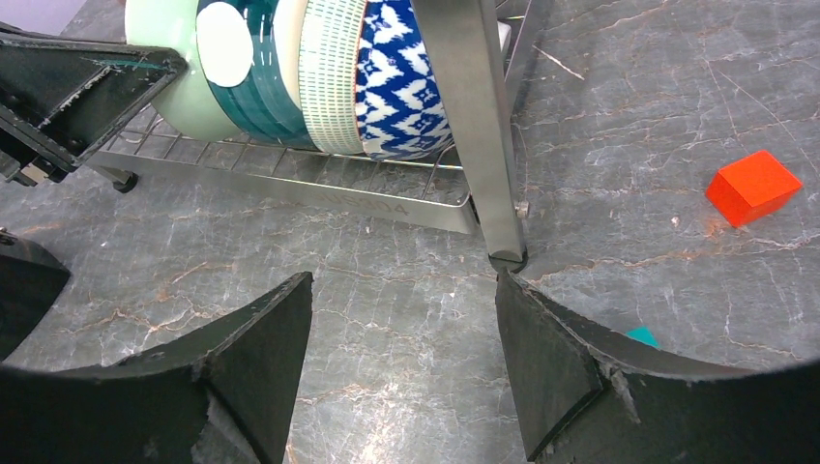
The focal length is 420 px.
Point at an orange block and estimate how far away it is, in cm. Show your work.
Pixel: (752, 188)
Endpoints: (731, 164), (773, 211)
Apparent span = √((773 − 731)² + (211 − 164)²) = 63 px
Actual span ≈ 3.2 cm
Distance = focal length × actual span ÷ apparent span = 420 × 3.2 ÷ 63 = 21.3 cm
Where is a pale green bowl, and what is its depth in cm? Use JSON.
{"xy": [161, 19], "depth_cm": 22.7}
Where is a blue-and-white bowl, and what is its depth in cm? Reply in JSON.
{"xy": [399, 106], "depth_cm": 19.0}
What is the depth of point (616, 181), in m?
0.26
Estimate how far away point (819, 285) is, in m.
0.20
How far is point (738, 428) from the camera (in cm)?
4.5
